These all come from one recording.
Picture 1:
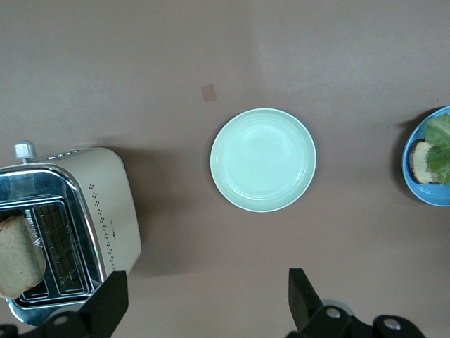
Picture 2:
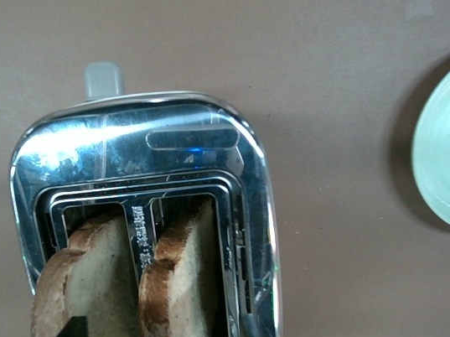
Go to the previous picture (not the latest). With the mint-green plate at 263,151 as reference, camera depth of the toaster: closer.
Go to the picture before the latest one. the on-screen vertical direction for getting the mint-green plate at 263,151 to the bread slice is down
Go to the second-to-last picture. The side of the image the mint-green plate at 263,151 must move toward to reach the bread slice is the left.
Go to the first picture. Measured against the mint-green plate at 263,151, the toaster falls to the left in the image.
